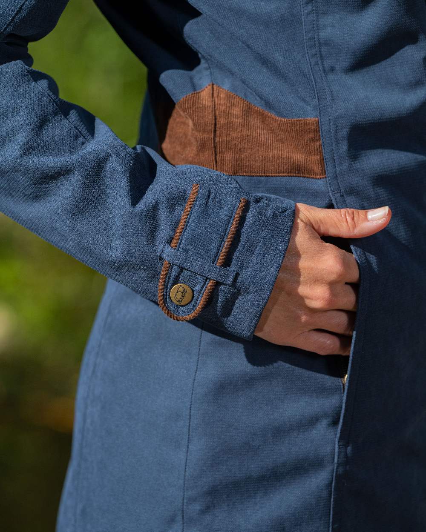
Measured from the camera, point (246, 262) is 487 millimeters away.
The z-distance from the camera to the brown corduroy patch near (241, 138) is 525 millimeters.
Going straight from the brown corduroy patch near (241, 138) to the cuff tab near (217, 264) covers 95 millimeters.
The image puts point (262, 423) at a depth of 519 millimeters.
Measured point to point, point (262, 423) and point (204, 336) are 70 millimeters apart.
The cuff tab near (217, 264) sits 485 millimeters from the camera.
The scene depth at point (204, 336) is 528 millimeters.
